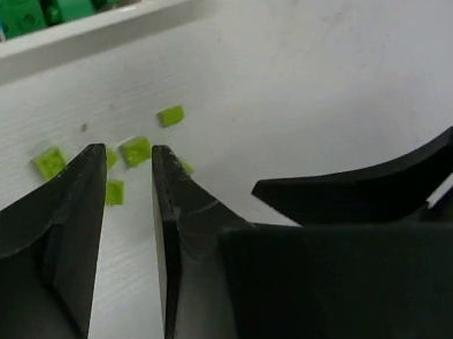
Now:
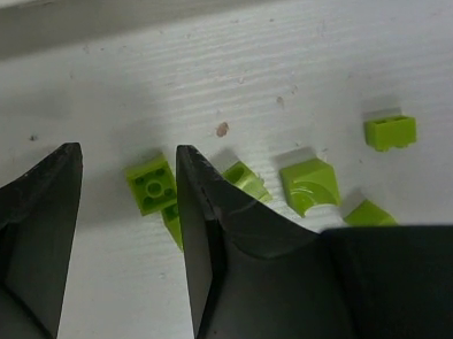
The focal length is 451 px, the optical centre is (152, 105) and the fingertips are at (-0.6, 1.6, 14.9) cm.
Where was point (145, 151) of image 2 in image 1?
[42, 146]
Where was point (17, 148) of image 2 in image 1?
out of view
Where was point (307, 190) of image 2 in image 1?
[136, 153]
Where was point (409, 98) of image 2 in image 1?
[176, 96]
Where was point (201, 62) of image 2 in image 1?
[66, 91]
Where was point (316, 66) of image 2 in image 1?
[127, 85]
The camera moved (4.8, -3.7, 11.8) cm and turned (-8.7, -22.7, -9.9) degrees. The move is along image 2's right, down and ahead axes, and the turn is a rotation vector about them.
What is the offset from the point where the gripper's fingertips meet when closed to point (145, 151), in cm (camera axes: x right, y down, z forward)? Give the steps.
In image 1: (42, 146)
Lens distortion: small
Corrected for the turn = (42, 146) rotated by (8.7, 22.7, 9.9) degrees = (223, 73)
Parallax in x = 223 - 145 = 78 px
Pixels from centre = 223 - 152 = 71 px
Depth = (focal length * move right - pixels from centre * move ahead) / parallax = (451 * 4.8 - 71 * 11.8) / 78 = (2164.8 - 837.8) / 78 = 1327 / 78 = 17.0 cm
Right of the camera = (x - centre x) * depth / focal length = (145 - 152) * 17.0 / 451 = -0.3 cm
Down from the camera = (y - centre y) * depth / focal length = (151 - 105) * 17.0 / 451 = 1.7 cm
From the fingertips = (right, down, depth) - fingertips = (-0.3, 1.7, 17.0) - (-0.6, 1.6, 14.9) = (0.3, 0.1, 2.1) cm
Between the fingers? maybe
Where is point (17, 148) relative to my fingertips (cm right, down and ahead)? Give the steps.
In image 1: out of view, so can't triangulate
Depth: about 16.5 cm
Right of the camera = (x - centre x) * depth / focal length = (17 - 152) * 16.5 / 451 = -4.9 cm
Down from the camera = (y - centre y) * depth / focal length = (148 - 105) * 16.5 / 451 = 1.6 cm
From the fingertips = (right, down, depth) - fingertips = (-4.9, 1.6, 16.5) - (-0.6, 1.6, 14.9) = (-4.3, 0.0, 1.6) cm
Between the fingers? maybe
